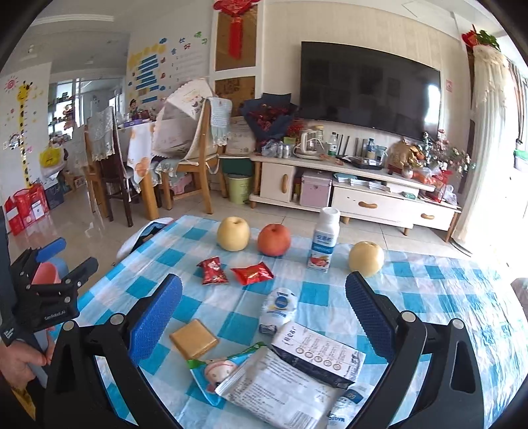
Passing an item from the spot of the tan square packet located at 194,339 to the spot of the white drink bottle located at 325,240, which image direction does it move: left or right?
Right
Which would survive longer if the image were gradually cropped from the right: the tan square packet located at 194,339 or the white drink bottle located at 325,240?
The tan square packet
